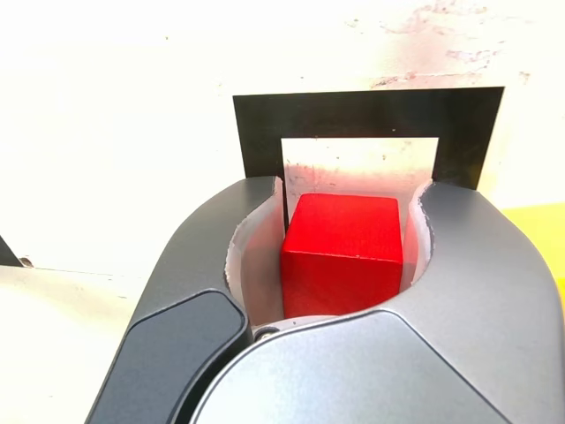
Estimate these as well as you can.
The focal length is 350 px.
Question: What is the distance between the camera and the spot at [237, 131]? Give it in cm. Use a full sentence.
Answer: The range from the camera to the spot at [237, 131] is 14.5 cm.

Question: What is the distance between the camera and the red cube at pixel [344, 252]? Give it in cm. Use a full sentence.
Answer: The range from the camera to the red cube at pixel [344, 252] is 11.1 cm.

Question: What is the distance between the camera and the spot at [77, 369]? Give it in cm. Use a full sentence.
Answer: The range from the camera to the spot at [77, 369] is 31.3 cm.

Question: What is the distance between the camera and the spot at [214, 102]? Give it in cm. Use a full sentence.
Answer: The range from the camera to the spot at [214, 102] is 14.0 cm.

